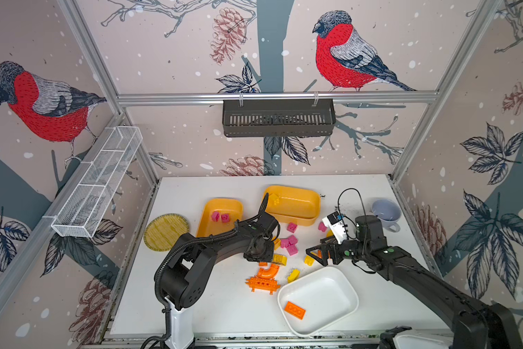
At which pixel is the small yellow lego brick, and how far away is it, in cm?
(294, 275), 89.2 cm
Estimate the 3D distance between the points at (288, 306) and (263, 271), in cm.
14.7
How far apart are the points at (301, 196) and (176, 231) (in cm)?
56.4
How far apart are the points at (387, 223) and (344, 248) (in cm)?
36.2
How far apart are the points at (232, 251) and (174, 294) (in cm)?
17.4
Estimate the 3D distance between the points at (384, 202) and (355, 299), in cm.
44.6
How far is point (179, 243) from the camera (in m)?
0.54
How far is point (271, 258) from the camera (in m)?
0.86
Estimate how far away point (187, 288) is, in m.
0.50
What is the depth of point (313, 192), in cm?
112.7
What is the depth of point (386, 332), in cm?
68.1
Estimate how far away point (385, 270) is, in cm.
61.0
